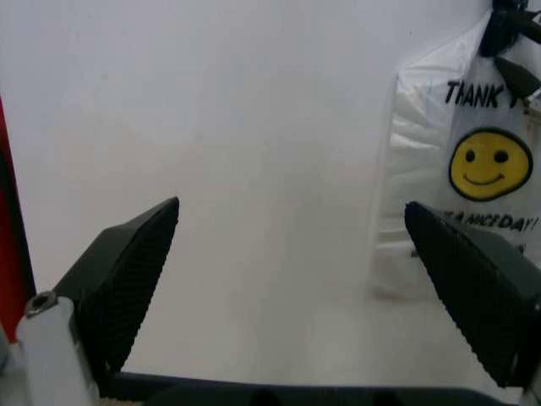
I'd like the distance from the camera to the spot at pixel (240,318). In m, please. 0.522 m
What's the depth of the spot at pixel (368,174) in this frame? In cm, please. 45.4 cm
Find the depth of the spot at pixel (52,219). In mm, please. 501 mm
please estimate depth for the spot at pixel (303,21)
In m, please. 0.411 m
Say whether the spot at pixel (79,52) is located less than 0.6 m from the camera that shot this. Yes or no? yes
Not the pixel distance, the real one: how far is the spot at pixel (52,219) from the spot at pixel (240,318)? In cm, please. 37.5 cm
